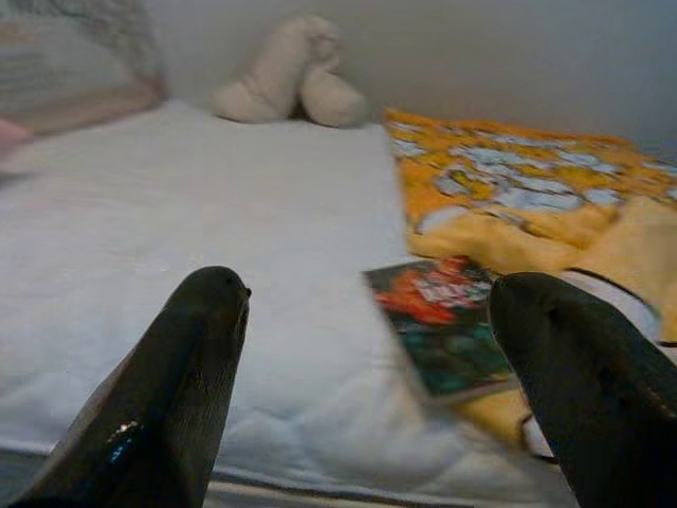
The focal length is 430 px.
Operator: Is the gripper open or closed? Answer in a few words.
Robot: The gripper is open.
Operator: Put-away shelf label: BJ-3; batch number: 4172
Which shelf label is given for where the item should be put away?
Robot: The item should go to shelf BJ-3.
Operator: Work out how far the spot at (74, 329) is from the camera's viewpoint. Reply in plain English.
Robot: In this image, the depth of the spot at (74, 329) is roughly 41.0 cm.
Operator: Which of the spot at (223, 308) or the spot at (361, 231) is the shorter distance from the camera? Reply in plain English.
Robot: For the spot at (223, 308) versus the spot at (361, 231), closer to the camera is the spot at (223, 308).
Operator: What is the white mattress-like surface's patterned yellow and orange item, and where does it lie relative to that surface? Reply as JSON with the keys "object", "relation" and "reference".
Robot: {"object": "yellow and orange patterned cloth", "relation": "on", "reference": "white mattress-like surface"}
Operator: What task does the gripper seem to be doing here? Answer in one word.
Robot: Grasping
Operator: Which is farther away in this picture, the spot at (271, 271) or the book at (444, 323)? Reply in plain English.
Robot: Checking the spot at (271, 271) against the book at (444, 323), the farther from the camera turns out to be the spot at (271, 271).
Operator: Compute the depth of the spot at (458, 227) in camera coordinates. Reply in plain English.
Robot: The distance from the camera to the spot at (458, 227) comes out to 55.3 cm.
